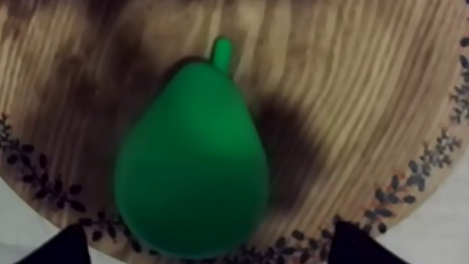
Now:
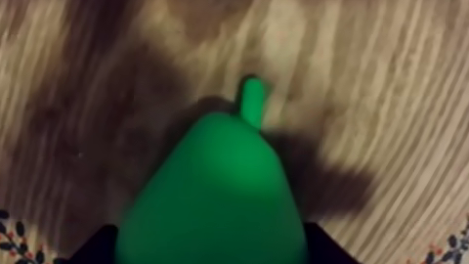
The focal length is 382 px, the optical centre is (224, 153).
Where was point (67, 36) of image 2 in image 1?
[90, 0]
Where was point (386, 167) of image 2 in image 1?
[345, 97]
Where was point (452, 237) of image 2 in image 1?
[412, 162]
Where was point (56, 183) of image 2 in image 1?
[76, 118]
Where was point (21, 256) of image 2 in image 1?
[42, 187]
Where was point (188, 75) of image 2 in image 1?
[181, 26]
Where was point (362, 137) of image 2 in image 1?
[320, 72]
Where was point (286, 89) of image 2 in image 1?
[257, 34]
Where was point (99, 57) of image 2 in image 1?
[114, 14]
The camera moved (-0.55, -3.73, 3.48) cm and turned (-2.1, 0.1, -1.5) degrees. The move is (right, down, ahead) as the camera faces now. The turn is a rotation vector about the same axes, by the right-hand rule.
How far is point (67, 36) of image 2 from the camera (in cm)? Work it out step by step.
In image 1: (90, 0)
Lens distortion: too large to triangulate
Depth ≈ 12.0 cm
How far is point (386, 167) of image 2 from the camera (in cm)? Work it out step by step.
In image 1: (345, 97)
Lens distortion: too large to triangulate
Depth ≈ 14.0 cm
